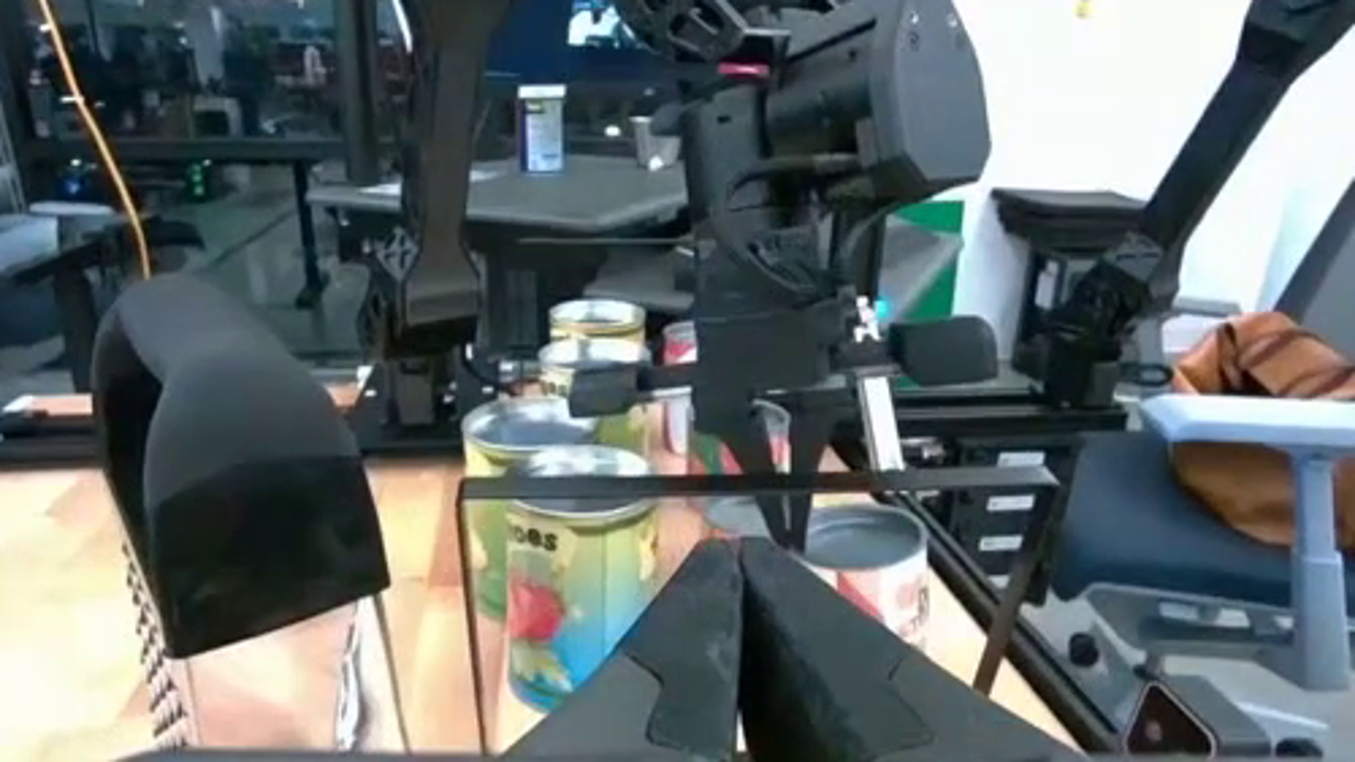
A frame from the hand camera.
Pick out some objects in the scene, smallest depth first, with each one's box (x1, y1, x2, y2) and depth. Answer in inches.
1. yellow food can: [507, 447, 661, 710], 14.0 in
2. red and white can: [802, 504, 930, 648], 15.8 in

